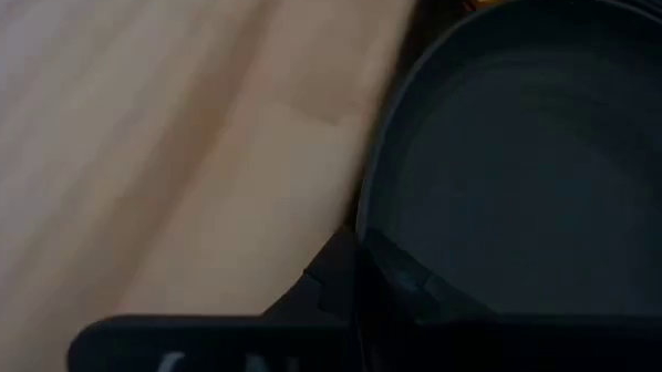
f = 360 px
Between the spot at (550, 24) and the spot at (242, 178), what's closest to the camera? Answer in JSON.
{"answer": "spot at (550, 24)"}
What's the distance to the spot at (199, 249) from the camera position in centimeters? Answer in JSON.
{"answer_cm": 19.1}
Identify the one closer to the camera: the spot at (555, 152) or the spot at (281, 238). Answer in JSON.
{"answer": "spot at (555, 152)"}
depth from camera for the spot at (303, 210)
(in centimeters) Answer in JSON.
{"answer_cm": 21.4}
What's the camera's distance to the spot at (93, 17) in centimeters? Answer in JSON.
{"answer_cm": 22.3}
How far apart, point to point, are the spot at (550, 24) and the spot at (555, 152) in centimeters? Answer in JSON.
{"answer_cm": 5.3}
